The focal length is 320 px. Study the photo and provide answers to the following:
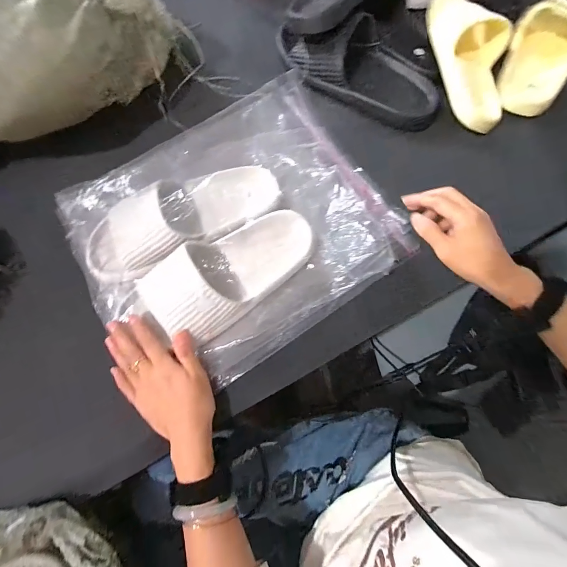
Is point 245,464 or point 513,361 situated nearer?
point 245,464

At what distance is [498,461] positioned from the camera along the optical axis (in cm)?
58.7

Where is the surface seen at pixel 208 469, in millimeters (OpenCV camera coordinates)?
(-77, 193, 337)

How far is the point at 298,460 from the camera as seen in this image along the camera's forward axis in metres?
0.445

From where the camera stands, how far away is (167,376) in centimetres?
35.3

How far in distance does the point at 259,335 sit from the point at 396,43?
53.4cm

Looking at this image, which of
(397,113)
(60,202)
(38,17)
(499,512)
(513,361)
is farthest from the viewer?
(513,361)

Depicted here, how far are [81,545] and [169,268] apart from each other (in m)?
0.283

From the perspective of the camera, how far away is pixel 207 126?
0.473 metres

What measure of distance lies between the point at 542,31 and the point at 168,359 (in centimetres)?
74.8

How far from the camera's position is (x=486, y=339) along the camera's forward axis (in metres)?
0.643

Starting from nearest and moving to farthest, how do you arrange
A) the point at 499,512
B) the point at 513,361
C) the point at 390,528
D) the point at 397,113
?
the point at 499,512 < the point at 390,528 < the point at 397,113 < the point at 513,361

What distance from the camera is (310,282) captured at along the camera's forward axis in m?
0.405

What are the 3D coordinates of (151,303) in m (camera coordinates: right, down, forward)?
(-0.153, 0.023, 0.377)

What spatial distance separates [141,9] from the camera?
418 millimetres

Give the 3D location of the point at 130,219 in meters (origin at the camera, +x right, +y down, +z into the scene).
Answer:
(-0.186, -0.078, 0.394)

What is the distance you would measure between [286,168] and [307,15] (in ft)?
0.788

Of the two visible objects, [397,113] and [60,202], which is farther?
[397,113]

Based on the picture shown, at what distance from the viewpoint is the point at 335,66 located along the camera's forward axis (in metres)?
0.489

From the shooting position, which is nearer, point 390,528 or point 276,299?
point 390,528

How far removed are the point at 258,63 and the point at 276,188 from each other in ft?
1.456

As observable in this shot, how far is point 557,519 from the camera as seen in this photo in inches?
8.39

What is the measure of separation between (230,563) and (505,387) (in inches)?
22.08
